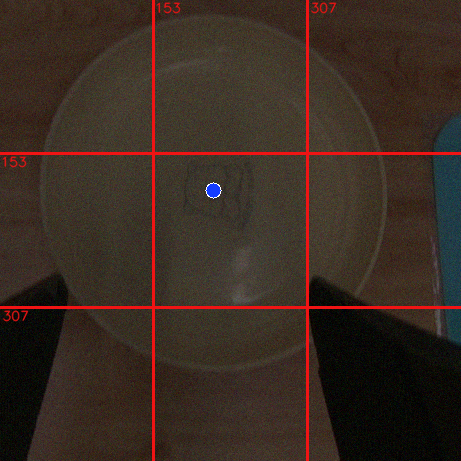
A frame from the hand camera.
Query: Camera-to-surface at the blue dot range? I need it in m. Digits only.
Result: 0.259
